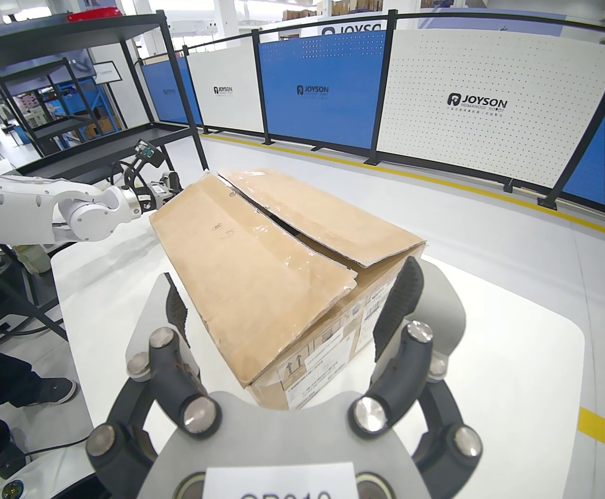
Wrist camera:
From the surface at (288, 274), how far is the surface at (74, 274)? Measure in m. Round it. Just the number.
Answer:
0.6
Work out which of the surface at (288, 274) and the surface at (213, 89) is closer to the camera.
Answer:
surface at (288, 274)
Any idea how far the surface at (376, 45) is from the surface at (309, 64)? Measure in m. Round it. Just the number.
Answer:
0.7
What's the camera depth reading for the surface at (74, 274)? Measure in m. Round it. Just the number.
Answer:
0.5
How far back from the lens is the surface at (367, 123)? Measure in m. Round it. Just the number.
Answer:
2.2
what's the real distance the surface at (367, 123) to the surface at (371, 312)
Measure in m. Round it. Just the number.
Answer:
2.4
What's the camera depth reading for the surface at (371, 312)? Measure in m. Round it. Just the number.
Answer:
0.3
